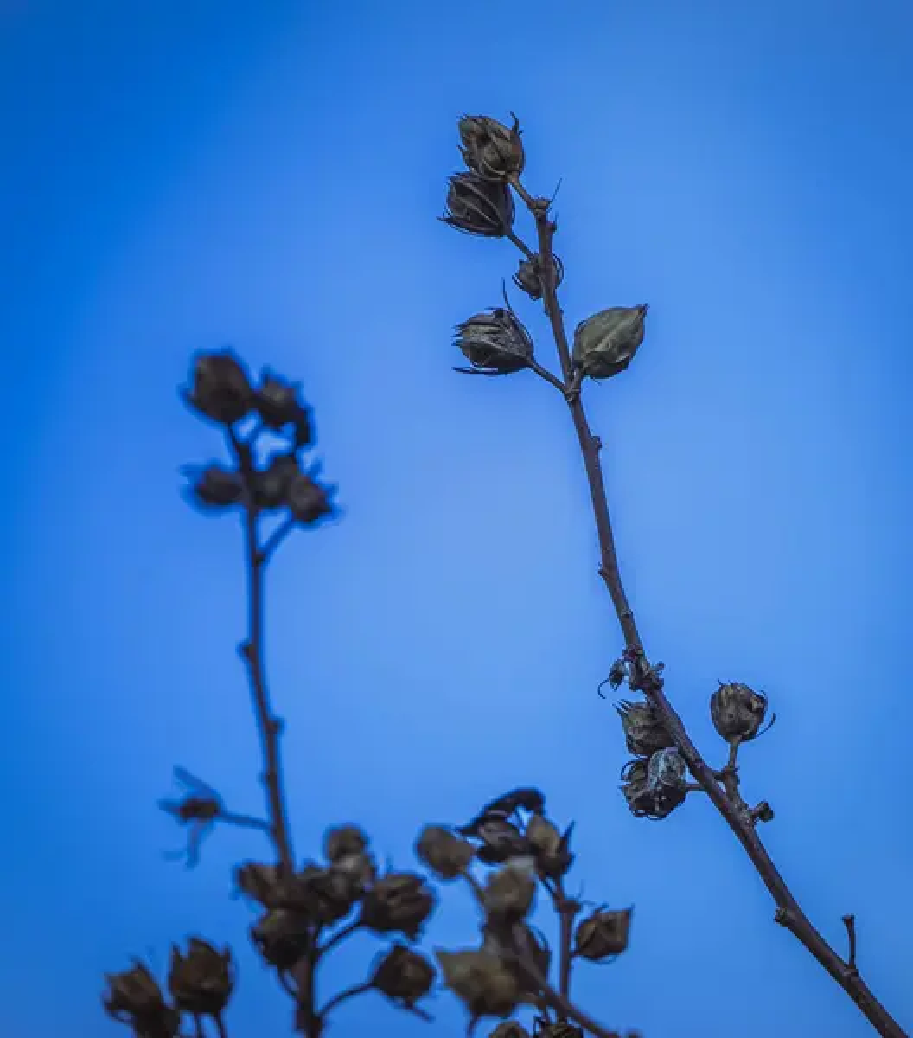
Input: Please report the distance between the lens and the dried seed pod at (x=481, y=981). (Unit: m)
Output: The dried seed pod at (x=481, y=981) sits about 0.43m away.
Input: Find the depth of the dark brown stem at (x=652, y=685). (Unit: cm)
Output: Estimated at 58cm.
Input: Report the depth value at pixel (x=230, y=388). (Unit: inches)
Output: Its depth is about 17in.
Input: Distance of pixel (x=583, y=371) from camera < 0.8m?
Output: yes
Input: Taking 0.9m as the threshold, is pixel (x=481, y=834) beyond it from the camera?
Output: no
